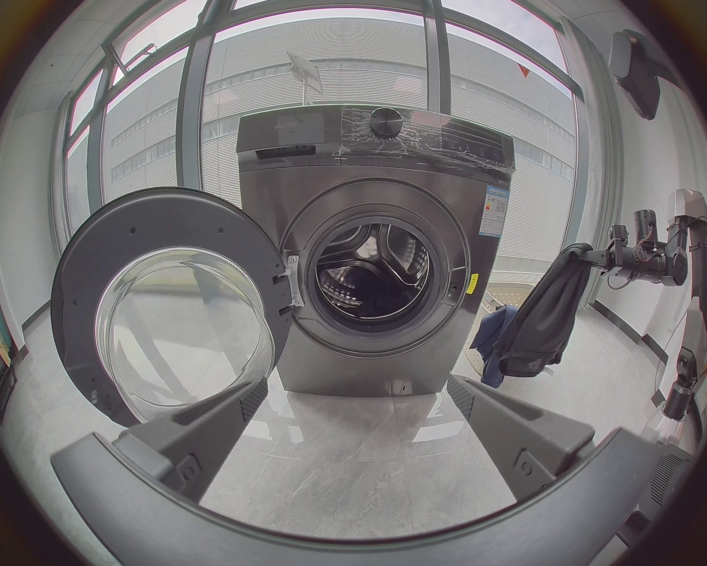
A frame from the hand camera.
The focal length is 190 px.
Q: From the viewpoint of this shot, is point [450, 433] under 11 in away?
[A] No [B] Yes
A: [A] No
Q: Would you say point [379, 328] sits under 40 in away from the camera?
[A] No [B] Yes
A: [B] Yes
Q: Point [214, 215] is it farther from camera than point [314, 178]?
[A] Yes [B] No
A: [B] No
